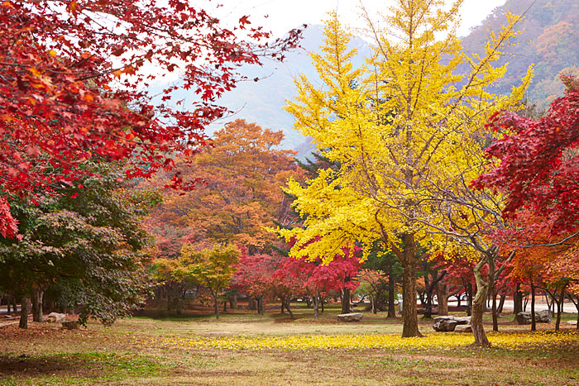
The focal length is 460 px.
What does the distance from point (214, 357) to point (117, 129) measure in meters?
8.68

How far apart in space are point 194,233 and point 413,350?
2717 centimetres

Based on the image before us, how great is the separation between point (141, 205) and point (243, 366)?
5.82 metres

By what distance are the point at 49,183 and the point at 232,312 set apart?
3114cm

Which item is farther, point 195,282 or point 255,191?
point 255,191

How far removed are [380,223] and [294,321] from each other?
53.3 feet

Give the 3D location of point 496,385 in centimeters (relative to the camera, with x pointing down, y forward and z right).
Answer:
(296, 701, 318)

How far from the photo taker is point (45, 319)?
19.8 metres

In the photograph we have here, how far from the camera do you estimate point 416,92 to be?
15.5m

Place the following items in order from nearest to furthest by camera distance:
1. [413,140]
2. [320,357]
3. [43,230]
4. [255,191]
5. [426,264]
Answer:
[43,230]
[320,357]
[413,140]
[426,264]
[255,191]

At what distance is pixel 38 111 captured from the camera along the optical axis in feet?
9.41

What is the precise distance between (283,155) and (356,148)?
3158cm

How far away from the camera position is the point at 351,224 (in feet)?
48.4

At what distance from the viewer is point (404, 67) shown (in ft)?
50.5

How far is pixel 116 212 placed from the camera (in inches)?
457

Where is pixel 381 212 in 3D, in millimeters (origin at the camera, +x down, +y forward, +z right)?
(642, 14758, 2983)

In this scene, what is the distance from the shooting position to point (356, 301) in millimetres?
63844

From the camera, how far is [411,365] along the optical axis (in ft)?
29.9

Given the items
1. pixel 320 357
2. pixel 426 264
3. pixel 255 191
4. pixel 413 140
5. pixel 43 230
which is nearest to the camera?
pixel 43 230

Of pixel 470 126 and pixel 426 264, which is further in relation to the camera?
pixel 426 264

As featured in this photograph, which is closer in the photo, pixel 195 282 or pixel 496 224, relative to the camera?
pixel 496 224

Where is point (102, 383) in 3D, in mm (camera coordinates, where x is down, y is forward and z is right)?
(2985, 7129, -2927)

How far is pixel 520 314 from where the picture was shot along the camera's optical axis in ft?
79.2
